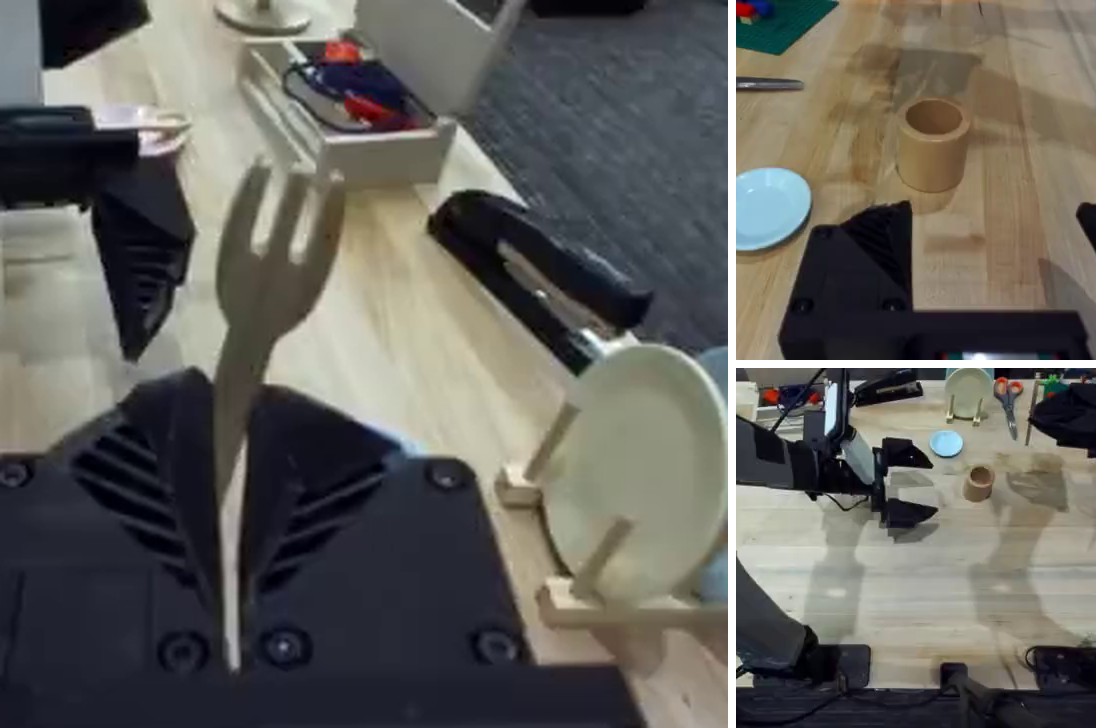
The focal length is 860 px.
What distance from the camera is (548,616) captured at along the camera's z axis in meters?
0.41

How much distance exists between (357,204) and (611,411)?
31.0 centimetres

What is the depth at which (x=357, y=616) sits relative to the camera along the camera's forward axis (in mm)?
120

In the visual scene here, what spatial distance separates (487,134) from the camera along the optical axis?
2.44 metres

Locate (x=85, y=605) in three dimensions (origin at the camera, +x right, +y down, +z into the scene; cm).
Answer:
(-3.8, 3.3, 11.4)

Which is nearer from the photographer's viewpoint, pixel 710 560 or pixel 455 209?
pixel 710 560

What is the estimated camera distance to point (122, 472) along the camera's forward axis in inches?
5.68

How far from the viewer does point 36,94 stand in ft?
1.27

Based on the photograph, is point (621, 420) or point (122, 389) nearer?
point (621, 420)

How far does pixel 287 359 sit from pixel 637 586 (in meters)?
0.23

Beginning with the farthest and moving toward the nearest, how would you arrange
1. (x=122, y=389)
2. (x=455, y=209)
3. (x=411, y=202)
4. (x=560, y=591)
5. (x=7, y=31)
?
(x=411, y=202) > (x=455, y=209) > (x=122, y=389) > (x=560, y=591) > (x=7, y=31)

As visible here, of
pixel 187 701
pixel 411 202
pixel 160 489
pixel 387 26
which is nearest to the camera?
pixel 187 701

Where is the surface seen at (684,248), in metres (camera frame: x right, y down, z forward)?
(0.754, -0.276, 2.204)

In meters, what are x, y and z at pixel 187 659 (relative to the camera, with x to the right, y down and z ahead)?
(-0.023, 0.039, 0.110)

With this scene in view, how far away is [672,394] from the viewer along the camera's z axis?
0.39m

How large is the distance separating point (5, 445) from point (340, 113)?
369 millimetres

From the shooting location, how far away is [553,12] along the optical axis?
3182 mm

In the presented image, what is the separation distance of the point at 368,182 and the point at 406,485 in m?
0.55

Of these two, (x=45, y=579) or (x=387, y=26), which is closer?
(x=45, y=579)

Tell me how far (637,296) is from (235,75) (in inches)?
16.51

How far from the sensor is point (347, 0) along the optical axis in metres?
0.92

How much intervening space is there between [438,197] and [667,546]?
0.38 metres

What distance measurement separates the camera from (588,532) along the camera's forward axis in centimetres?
42.4
